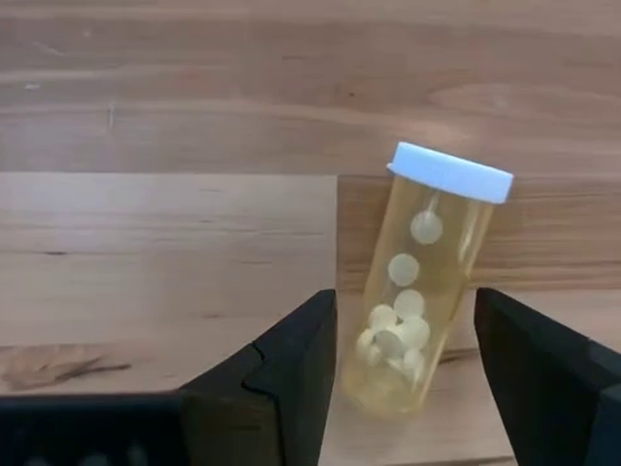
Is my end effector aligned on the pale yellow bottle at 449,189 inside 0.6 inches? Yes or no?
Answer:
no
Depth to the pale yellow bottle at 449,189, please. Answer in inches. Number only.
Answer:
4
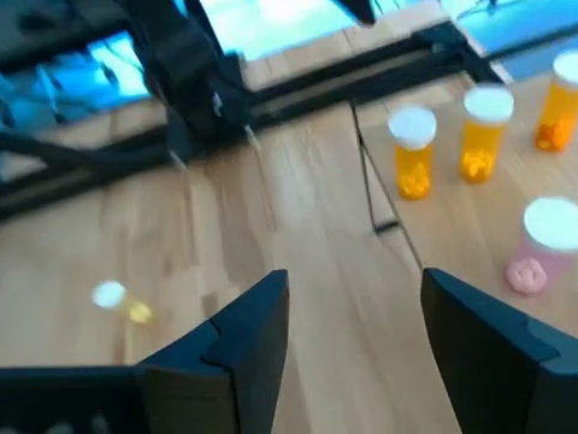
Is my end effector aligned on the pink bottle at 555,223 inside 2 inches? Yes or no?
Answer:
no
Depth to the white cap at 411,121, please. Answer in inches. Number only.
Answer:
9
